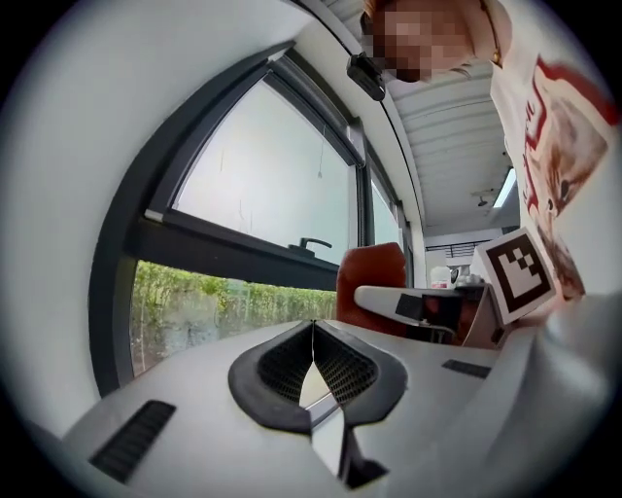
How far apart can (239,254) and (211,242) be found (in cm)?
6.5

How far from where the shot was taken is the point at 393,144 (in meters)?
1.415

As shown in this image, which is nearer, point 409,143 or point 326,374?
point 326,374

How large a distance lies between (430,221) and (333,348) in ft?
14.164

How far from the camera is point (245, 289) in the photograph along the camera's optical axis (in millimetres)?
393

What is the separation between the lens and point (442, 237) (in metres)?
3.000

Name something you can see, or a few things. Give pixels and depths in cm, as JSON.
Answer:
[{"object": "cloth", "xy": [369, 276], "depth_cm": 15.9}]

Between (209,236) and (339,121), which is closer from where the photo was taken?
(209,236)

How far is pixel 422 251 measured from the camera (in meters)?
2.722

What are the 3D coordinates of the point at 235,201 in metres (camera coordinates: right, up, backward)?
(-0.213, 0.119, -0.369)

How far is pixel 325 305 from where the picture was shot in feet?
2.148

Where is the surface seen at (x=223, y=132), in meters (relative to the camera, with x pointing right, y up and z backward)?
(-0.272, 0.340, -0.338)

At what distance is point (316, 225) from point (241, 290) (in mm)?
388

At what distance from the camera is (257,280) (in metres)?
0.335

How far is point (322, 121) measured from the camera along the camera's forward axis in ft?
2.146

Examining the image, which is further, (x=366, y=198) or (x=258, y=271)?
(x=366, y=198)

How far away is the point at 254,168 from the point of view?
42.0 centimetres

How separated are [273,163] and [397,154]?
1.808m
